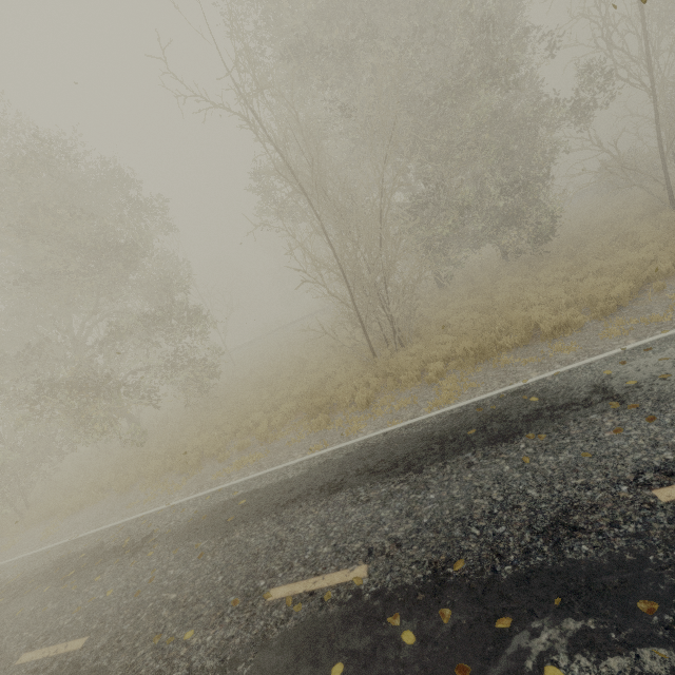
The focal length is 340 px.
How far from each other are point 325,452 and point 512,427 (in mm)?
4180

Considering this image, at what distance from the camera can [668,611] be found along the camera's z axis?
2.84 meters

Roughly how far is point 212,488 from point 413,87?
1611 centimetres

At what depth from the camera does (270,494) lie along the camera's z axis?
289 inches

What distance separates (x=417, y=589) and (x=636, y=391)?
182 inches

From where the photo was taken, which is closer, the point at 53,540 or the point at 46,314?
the point at 53,540

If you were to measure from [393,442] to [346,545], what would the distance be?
8.42 ft

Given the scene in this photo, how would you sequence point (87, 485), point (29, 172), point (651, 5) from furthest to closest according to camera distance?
point (651, 5)
point (87, 485)
point (29, 172)

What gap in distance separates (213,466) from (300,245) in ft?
24.4

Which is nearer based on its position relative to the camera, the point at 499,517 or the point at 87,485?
the point at 499,517

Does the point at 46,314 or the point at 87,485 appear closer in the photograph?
the point at 87,485

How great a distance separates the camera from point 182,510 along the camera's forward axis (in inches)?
331

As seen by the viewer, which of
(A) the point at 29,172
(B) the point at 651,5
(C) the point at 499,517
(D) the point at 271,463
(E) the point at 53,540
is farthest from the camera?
(B) the point at 651,5

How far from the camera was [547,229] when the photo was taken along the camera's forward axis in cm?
1569

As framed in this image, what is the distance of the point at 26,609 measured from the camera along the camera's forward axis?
23.6 ft

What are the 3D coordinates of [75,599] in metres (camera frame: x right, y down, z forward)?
(-5.24, 5.24, 6.75)

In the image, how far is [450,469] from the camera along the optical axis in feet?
18.2

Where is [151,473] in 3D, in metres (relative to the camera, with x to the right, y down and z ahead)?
(-6.51, 4.74, 11.80)

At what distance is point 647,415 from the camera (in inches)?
191

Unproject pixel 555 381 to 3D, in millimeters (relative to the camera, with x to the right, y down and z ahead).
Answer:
(4346, 873, 6734)

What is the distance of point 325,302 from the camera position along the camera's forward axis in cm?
2553

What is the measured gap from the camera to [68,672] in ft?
16.6
